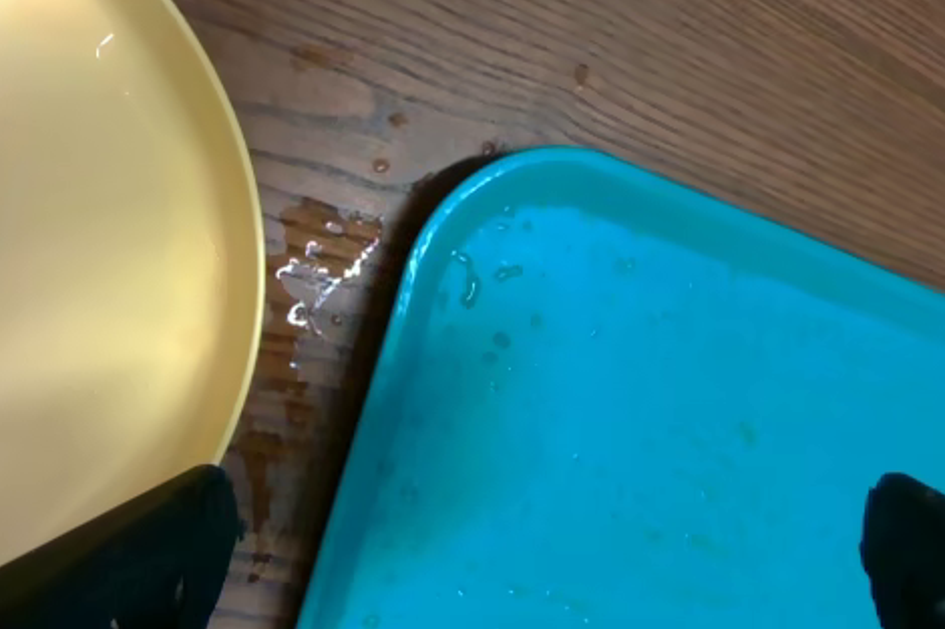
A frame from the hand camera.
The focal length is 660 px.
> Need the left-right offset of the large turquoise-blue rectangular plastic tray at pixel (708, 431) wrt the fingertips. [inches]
right: 2
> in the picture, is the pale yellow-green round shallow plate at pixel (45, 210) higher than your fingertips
yes
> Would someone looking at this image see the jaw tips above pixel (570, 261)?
no
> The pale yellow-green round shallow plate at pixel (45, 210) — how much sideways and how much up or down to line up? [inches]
left: 4 / up: 1
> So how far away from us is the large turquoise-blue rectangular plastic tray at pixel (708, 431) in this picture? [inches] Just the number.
9
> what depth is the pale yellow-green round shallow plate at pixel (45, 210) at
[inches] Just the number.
6
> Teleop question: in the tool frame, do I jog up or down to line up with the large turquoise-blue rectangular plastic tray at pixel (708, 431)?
down
